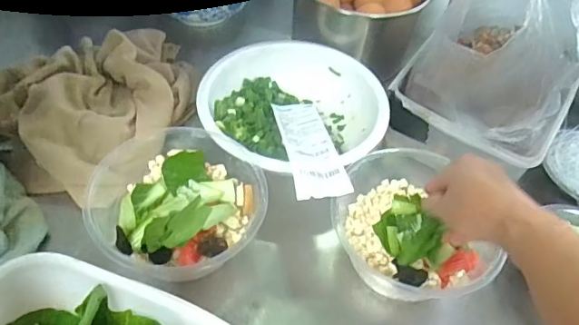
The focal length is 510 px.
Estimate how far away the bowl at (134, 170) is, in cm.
51.7
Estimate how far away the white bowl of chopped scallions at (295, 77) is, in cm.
61.7
